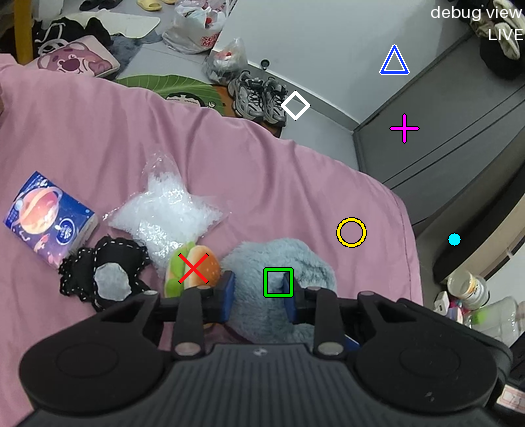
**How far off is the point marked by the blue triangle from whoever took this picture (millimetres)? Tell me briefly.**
Estimated at 845 millimeters.

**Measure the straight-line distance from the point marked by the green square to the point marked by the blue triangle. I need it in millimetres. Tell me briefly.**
Approximately 1242 millimeters.

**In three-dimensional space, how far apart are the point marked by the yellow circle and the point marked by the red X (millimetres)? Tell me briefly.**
That's roughly 189 millimeters.

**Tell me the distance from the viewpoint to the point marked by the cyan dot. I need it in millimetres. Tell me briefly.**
Around 377 millimeters.

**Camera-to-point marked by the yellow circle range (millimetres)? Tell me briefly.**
Estimated at 259 millimeters.

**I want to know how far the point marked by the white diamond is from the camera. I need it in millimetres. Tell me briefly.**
I'd say 1140 millimeters.

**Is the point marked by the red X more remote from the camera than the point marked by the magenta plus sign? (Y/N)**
N

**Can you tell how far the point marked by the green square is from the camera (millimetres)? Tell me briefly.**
Around 138 millimeters.

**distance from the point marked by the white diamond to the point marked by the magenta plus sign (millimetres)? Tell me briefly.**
Approximately 554 millimeters.

